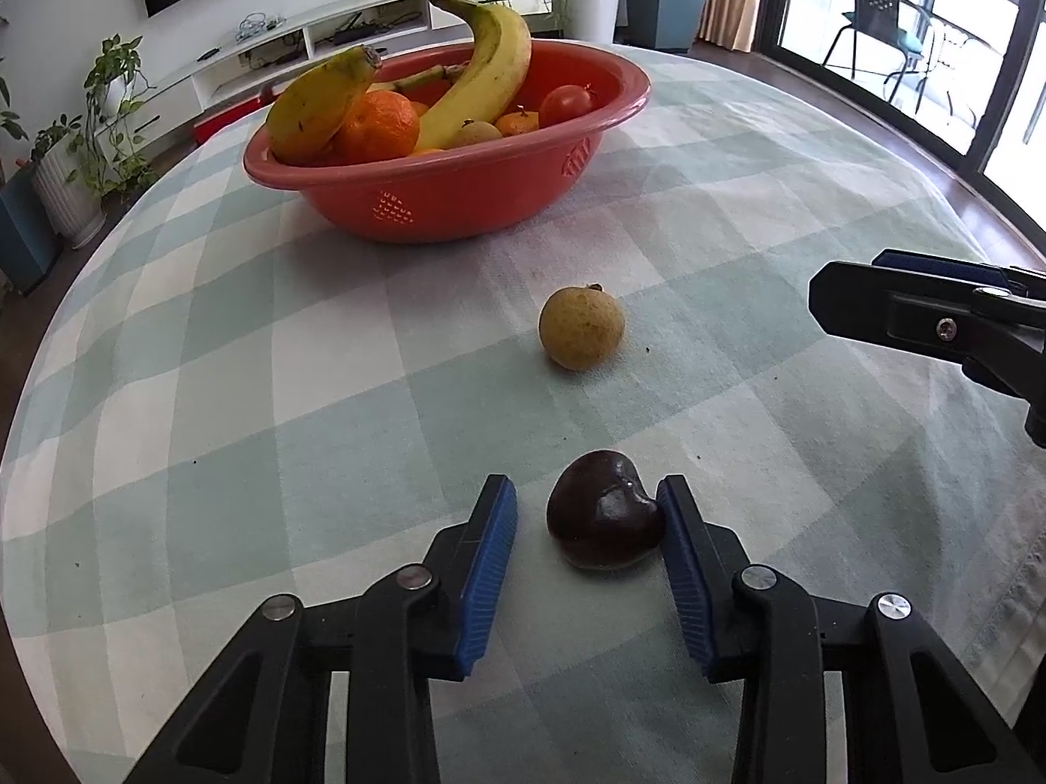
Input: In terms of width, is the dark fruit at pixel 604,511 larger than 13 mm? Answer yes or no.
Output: yes
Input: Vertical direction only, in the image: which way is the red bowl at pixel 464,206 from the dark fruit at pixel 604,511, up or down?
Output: up
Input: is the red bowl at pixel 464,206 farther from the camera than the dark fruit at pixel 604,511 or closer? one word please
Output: farther
